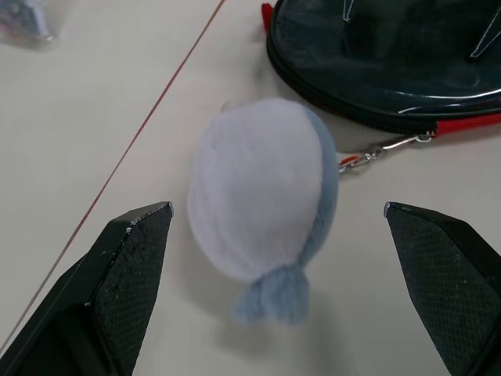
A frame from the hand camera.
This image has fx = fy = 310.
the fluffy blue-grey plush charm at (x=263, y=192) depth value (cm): 12
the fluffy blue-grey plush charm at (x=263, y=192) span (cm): 10
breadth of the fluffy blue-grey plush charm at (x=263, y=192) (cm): 6
